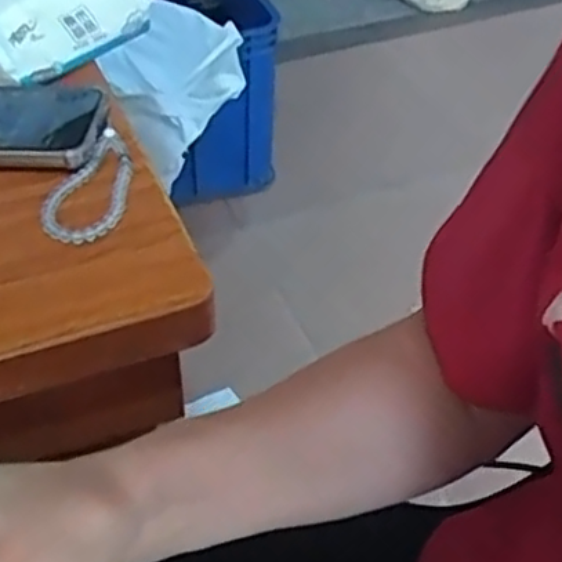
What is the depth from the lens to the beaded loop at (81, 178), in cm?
51.3
